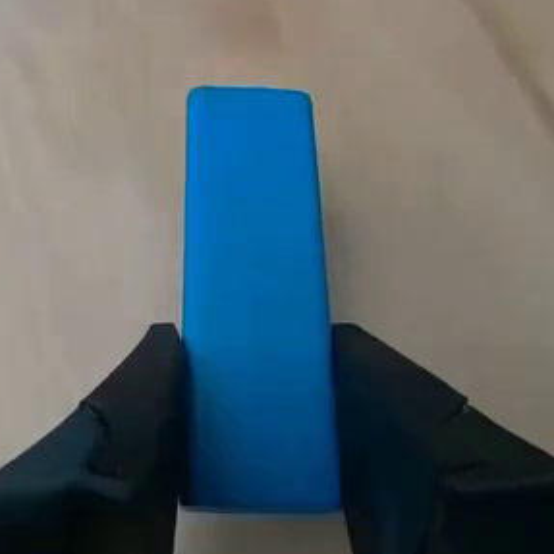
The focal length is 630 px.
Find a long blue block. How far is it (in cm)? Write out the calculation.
Pixel: (255, 315)
Edges: (183, 301), (326, 298)
Apparent span = sqrt((326 - 183)**2 + (301 - 298)**2) = 143 px
Real span ~ 2.3 cm
Depth = focal length * real span / apparent span = 630 * 2.3 / 143 = 10.1 cm
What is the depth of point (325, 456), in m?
0.091
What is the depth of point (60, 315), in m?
0.137
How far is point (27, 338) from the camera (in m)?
0.136
